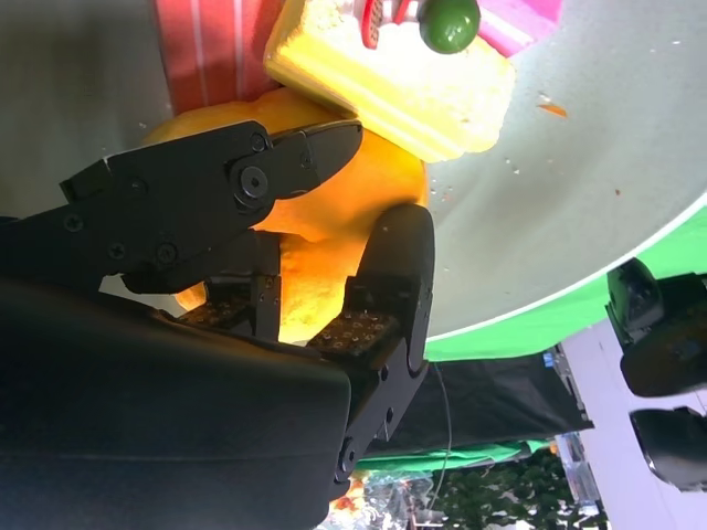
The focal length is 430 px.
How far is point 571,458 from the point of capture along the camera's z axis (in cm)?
100.1

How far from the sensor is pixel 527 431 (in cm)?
95.7

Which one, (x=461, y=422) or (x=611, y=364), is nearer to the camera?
(x=461, y=422)

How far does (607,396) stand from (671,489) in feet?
1.578

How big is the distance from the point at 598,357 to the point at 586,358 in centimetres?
8.0

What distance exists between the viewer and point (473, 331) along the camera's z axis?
47.8cm

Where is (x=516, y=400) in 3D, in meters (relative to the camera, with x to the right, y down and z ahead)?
(0.366, 0.314, 0.987)

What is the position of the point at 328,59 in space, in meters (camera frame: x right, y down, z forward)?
(-0.007, -0.049, 0.102)

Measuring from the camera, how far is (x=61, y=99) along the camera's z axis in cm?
16.0

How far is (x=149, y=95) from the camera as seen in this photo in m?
0.164

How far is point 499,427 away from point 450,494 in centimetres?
336.1

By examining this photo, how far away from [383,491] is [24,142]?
0.891 m

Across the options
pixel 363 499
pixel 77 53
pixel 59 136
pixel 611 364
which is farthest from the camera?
pixel 611 364

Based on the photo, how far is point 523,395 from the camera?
99.6 centimetres

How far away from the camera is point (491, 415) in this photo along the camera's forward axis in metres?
0.953

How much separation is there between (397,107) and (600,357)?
2.684 m

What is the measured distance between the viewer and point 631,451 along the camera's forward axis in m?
2.150

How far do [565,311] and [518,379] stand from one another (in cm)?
61.4

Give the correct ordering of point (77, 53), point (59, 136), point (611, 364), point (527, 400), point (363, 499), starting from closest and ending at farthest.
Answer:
point (77, 53)
point (59, 136)
point (363, 499)
point (527, 400)
point (611, 364)

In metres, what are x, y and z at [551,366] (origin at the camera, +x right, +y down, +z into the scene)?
(0.481, 0.253, 1.060)

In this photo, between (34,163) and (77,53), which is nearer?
(77,53)

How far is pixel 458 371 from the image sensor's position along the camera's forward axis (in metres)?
0.988

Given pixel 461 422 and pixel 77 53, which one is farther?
pixel 461 422
